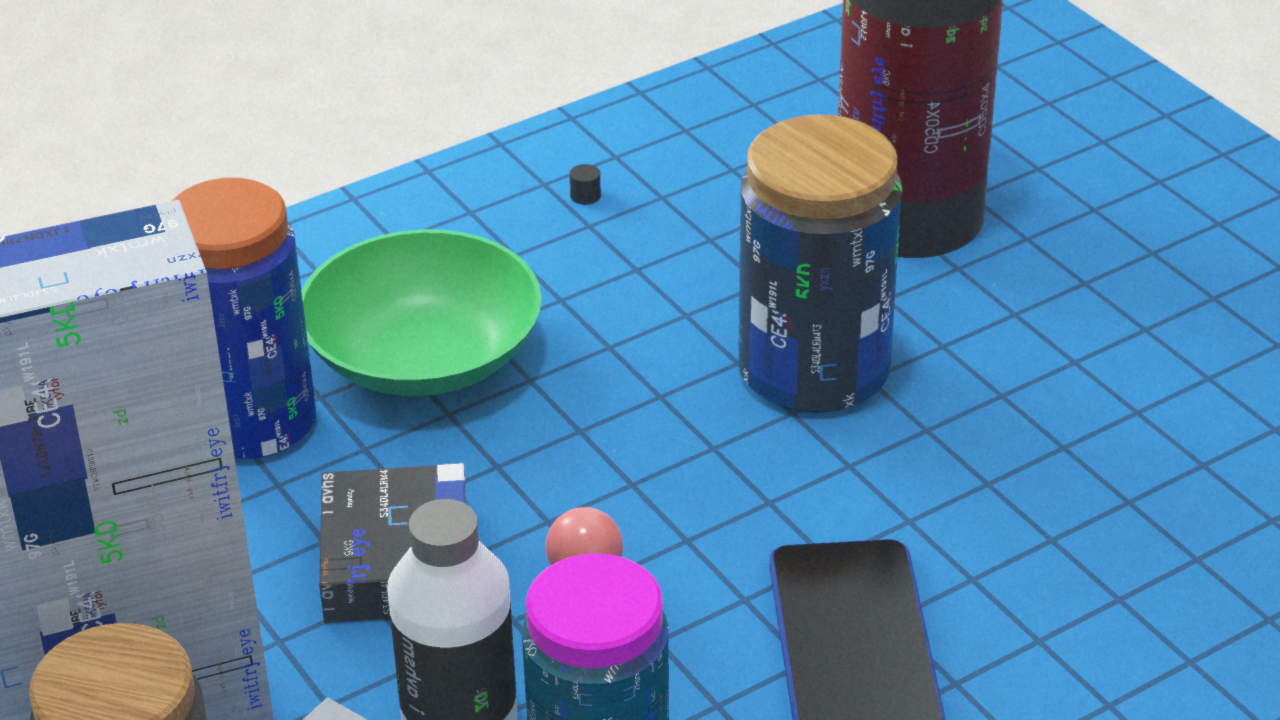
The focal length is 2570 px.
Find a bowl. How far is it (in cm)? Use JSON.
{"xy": [420, 311], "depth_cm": 144.2}
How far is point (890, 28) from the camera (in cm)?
139.0
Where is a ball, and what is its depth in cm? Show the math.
Pixel: (583, 535)
Edge pixels: (546, 538), (619, 529)
Apparent span = sqrt((619 - 546)^2 + (538 - 529)^2) = 74 px
Physical span: about 3.6 cm
Depth = focal length * physical span / apparent span = 2570 * 3.6 / 74 = 125.0 cm
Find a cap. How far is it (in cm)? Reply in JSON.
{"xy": [585, 184], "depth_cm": 151.6}
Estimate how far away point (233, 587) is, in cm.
113.7
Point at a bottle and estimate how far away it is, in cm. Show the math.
Pixel: (451, 621)
Edge pixels: (390, 615), (510, 607)
Apparent span = sqrt((510 - 390)^2 + (615 - 607)^2) = 120 px
Physical span: about 5.3 cm
Depth = focal length * physical span / apparent span = 2570 * 5.3 / 120 = 113.5 cm
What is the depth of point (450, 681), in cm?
115.5
